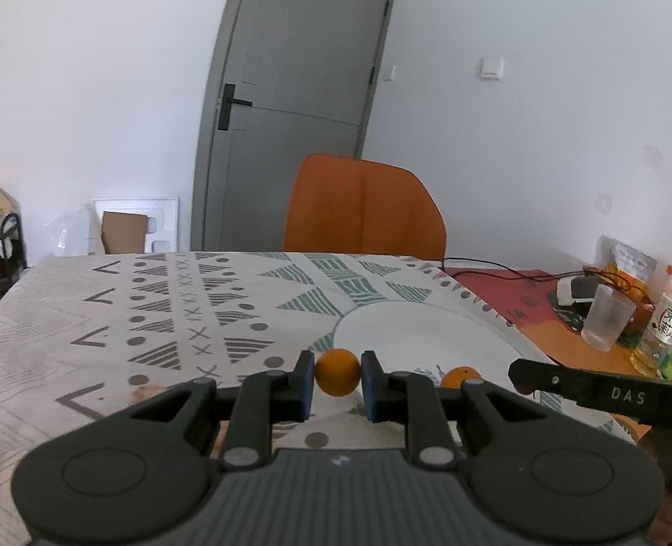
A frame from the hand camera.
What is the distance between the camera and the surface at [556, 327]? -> 19.8 inches
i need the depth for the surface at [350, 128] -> 67.9 inches
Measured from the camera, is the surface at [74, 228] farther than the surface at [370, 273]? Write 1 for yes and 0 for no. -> 1
